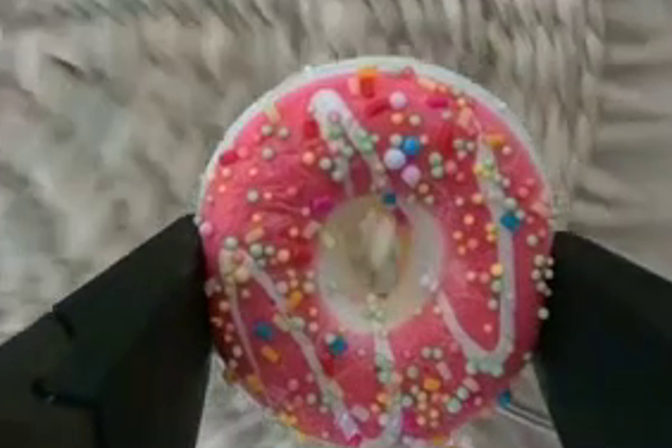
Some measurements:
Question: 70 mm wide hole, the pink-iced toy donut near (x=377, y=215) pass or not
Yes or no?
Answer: Yes

